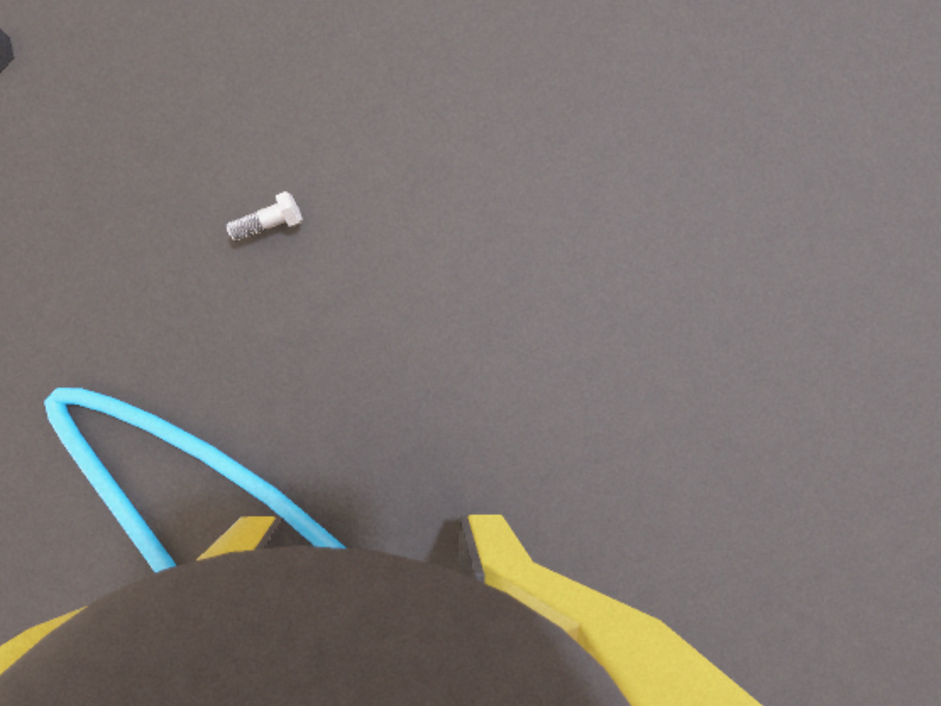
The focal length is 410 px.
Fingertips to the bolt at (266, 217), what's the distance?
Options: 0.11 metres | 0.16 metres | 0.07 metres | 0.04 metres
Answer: 0.11 metres
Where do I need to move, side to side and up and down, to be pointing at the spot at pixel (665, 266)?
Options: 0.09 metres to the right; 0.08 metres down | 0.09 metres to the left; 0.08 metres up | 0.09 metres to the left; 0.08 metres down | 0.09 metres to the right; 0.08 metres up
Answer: 0.09 metres to the right; 0.08 metres up
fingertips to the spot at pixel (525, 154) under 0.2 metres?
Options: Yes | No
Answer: Yes
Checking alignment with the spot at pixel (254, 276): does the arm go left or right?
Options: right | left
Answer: left
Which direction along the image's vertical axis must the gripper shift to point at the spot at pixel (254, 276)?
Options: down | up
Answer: up
